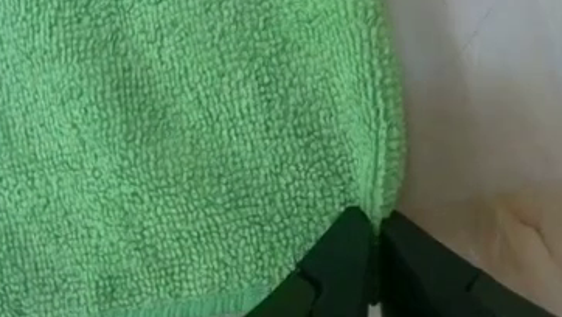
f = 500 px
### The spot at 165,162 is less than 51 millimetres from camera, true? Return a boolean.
false

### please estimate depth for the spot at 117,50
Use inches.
4.9 inches

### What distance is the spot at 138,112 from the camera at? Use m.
0.124 metres

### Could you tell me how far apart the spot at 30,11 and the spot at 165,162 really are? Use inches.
2.1 inches

